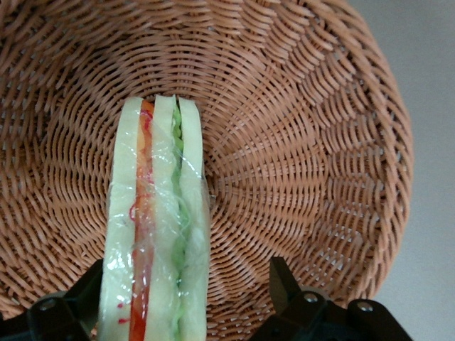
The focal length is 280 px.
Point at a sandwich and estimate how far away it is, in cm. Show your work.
Location: (160, 235)
Edges: (108, 217), (209, 221)
Apparent size = sqrt((209 - 108)^2 + (221 - 217)^2) = 101 px
Real size: about 5.4 cm
Depth = focal length * real size / apparent size = 280 * 5.4 / 101 = 15.0 cm
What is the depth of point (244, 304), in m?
0.226
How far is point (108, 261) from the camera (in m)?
0.128
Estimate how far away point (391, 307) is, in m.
0.251
